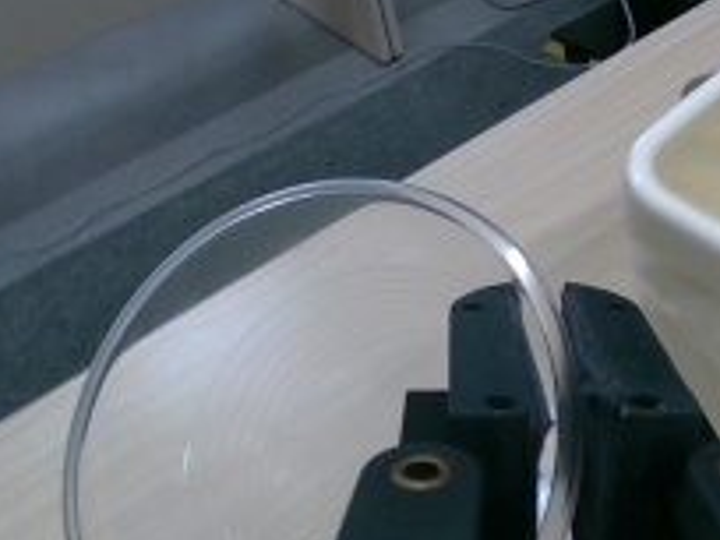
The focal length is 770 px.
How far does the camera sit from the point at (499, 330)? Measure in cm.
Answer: 9.5
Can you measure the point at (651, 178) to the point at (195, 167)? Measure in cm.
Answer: 155.0
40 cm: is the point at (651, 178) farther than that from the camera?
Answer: no
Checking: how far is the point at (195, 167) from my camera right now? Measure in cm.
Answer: 168.7
